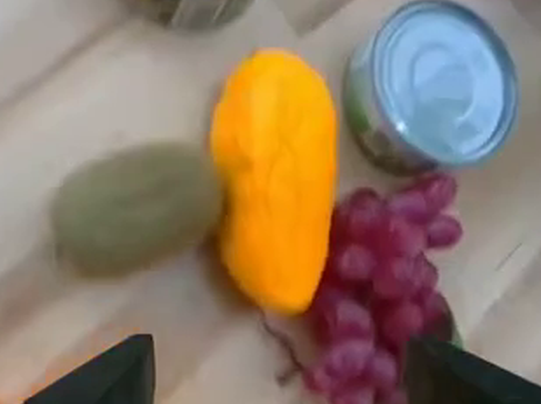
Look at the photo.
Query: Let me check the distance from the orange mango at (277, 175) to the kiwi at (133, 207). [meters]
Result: Approximately 0.057m
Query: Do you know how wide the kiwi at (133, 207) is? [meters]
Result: Approximately 0.044m
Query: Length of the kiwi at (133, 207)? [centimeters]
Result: Approximately 6.7cm
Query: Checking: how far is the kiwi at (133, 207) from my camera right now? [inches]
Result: Approximately 8.4in
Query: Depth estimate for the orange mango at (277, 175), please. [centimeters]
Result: Approximately 22.4cm
